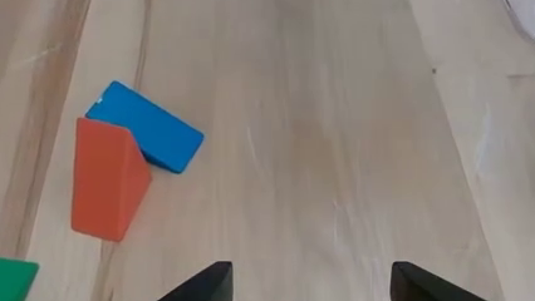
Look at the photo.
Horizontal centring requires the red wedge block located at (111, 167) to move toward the right.
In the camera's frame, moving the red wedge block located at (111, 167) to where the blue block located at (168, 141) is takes 2.1 centimeters to the right, 1.7 centimeters up and 2.8 centimeters forward.
